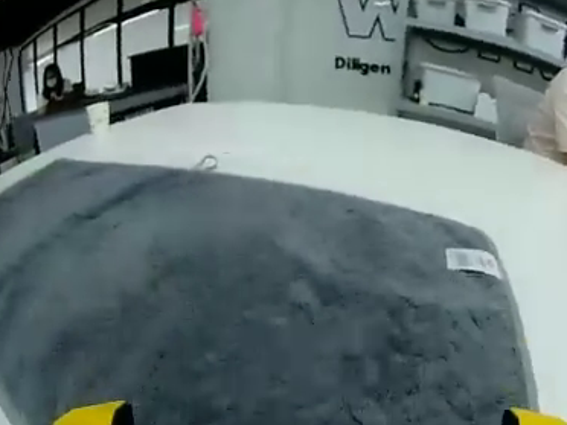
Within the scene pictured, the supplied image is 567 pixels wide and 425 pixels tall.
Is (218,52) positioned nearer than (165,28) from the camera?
Yes

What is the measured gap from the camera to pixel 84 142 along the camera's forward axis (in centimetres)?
70.5

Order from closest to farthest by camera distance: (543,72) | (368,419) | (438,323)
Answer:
(368,419) < (438,323) < (543,72)

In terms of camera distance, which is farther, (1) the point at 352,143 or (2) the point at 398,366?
(1) the point at 352,143

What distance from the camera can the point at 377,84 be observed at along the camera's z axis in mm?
2409

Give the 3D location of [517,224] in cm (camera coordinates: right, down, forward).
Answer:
(27.2, 0.3, 30.7)

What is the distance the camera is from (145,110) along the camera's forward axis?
8.216 feet

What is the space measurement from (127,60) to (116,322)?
15.865 ft

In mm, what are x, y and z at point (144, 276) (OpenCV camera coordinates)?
(-104, 44, 219)

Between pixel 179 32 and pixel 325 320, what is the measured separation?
420.7 cm

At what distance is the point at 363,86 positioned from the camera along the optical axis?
2.463m

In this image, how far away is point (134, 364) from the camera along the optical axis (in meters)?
0.149

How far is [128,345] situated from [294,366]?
3.86 inches

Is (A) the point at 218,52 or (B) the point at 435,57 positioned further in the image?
(A) the point at 218,52

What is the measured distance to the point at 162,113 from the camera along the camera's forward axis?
1.003 m

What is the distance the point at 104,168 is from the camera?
0.451 metres

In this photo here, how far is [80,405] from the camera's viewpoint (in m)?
0.120

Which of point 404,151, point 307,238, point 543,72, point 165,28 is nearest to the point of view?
point 307,238

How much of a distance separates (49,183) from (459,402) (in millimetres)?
572

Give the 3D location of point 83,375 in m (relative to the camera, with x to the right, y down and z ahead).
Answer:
(-0.115, 0.084, 0.138)

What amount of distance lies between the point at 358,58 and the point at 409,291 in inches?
102.45

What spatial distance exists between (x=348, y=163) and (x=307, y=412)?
376mm

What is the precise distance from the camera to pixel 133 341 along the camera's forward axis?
0.163 m
